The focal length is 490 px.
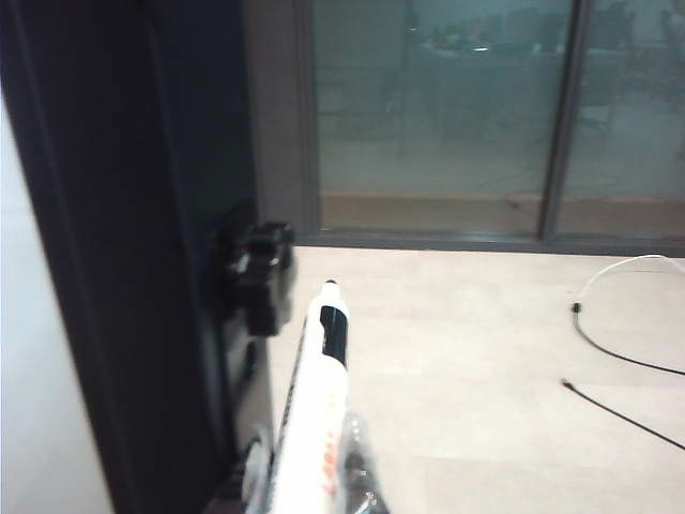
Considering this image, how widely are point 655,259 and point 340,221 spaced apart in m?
1.398

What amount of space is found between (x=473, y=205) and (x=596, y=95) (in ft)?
2.041

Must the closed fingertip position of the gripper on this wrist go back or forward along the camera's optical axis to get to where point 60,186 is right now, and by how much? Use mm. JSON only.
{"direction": "back", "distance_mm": 21}

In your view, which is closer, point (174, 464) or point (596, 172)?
point (174, 464)

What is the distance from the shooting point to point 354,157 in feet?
6.844

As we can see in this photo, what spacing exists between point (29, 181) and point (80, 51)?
0.029m

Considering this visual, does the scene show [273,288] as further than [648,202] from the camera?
No

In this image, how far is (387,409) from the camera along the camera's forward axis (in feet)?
4.256

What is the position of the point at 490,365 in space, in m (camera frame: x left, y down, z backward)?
(-0.427, 0.331, -1.467)

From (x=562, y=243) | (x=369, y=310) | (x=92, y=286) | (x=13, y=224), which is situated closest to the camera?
(x=92, y=286)

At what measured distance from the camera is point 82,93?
6.7cm

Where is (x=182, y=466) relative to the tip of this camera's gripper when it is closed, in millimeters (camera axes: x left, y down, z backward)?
(24, 5, -2)

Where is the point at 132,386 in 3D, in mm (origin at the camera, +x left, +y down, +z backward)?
(40, 24, -90)

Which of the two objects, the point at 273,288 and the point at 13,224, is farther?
the point at 13,224

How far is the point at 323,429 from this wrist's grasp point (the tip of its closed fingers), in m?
0.008

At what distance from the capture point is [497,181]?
6.837 ft

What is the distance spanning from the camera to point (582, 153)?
2.003 metres

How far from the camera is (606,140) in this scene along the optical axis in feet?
6.480

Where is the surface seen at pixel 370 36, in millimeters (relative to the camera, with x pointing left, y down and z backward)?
(-85, -839, -1877)

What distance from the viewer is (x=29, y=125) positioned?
0.242 feet

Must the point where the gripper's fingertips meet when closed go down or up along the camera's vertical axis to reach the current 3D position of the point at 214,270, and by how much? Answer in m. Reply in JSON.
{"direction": "up", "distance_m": 0.035}

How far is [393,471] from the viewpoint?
1116 mm

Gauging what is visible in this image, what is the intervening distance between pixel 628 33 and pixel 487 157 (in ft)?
2.157

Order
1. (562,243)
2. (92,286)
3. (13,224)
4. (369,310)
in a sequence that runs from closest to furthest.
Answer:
(92,286) < (13,224) < (369,310) < (562,243)

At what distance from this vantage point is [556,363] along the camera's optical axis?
1.478 m

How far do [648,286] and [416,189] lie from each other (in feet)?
3.261

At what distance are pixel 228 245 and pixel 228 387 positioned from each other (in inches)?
1.11
